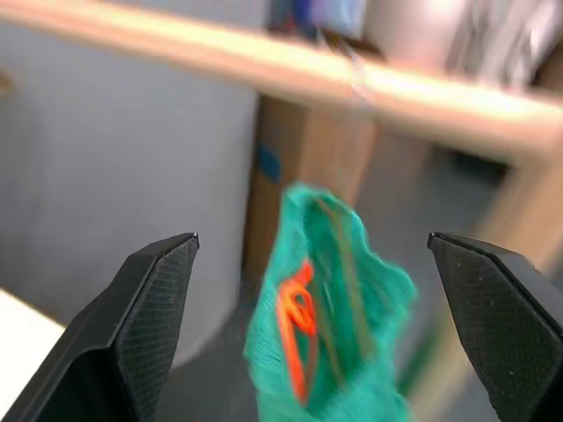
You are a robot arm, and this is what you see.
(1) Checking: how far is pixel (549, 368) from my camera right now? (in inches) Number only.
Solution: 2.5
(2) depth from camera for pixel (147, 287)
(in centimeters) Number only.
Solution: 7.2
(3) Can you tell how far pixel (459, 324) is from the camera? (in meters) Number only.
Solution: 0.093
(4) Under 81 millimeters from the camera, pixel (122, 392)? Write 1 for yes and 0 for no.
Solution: 1
